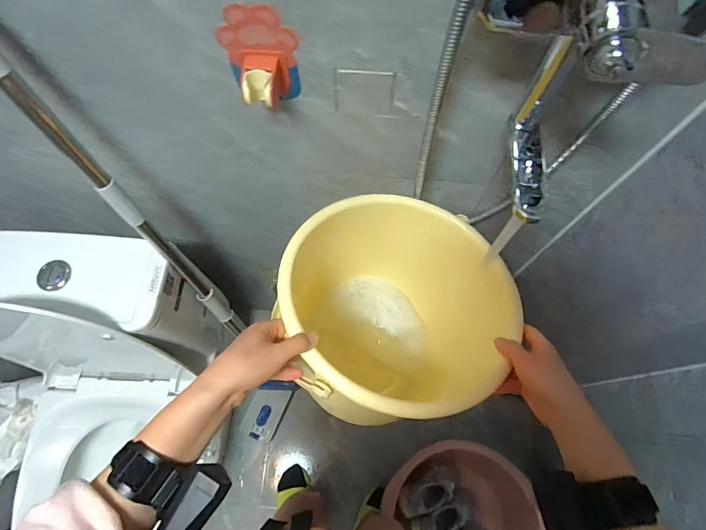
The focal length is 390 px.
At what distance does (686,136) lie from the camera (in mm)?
458

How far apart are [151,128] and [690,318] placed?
0.76m

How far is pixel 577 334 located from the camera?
722 mm

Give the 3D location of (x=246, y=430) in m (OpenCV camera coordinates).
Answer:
(-0.357, 0.558, 1.305)

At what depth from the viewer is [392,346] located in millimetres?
714

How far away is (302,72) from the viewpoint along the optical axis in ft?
1.48

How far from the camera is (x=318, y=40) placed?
41.1cm

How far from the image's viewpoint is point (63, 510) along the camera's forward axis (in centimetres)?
28.8

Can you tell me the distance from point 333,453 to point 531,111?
1237mm

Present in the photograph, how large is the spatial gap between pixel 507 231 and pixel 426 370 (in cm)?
33.9

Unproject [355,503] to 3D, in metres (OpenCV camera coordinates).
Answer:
(0.007, 0.766, 1.243)

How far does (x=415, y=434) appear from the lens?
1.33 m

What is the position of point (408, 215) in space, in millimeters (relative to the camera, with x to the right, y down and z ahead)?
(85, -75, 587)

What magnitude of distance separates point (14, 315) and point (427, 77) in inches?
50.39

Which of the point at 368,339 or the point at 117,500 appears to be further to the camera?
the point at 368,339

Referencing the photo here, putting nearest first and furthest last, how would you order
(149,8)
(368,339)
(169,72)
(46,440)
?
(149,8) → (169,72) → (368,339) → (46,440)

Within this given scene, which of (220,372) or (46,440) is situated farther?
(46,440)

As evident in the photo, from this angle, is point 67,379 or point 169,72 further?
point 67,379

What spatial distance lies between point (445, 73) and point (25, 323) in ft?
4.39

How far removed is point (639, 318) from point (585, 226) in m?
0.18

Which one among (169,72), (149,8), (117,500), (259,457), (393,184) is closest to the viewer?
(117,500)

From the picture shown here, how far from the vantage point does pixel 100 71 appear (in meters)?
0.49

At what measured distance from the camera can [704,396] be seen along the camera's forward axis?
0.68m
